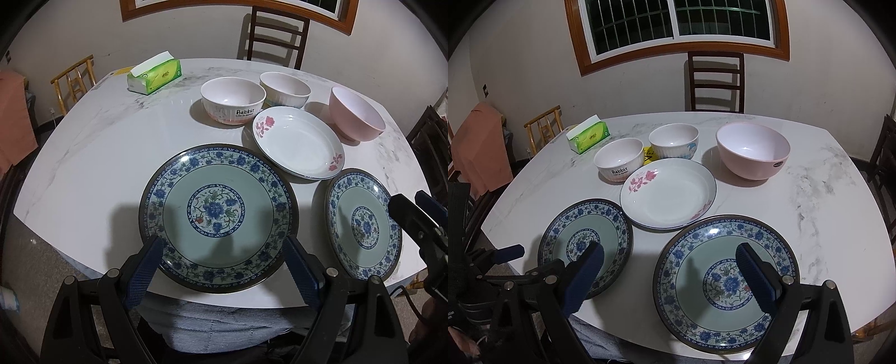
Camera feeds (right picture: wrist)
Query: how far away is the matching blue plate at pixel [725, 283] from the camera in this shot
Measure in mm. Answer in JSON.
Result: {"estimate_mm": 196}
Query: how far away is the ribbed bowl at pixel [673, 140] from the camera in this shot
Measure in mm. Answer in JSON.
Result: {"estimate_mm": 425}
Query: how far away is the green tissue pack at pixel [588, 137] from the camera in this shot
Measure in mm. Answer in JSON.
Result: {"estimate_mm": 502}
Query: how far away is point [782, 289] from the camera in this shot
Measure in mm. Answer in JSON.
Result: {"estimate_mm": 60}
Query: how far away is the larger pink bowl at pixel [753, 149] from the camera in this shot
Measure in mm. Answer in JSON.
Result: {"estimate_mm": 354}
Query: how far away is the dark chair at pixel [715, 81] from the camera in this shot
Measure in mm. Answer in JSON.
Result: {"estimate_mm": 954}
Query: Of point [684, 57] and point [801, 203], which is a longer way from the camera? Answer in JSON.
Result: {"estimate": "point [684, 57]"}
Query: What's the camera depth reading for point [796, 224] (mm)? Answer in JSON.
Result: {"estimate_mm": 237}
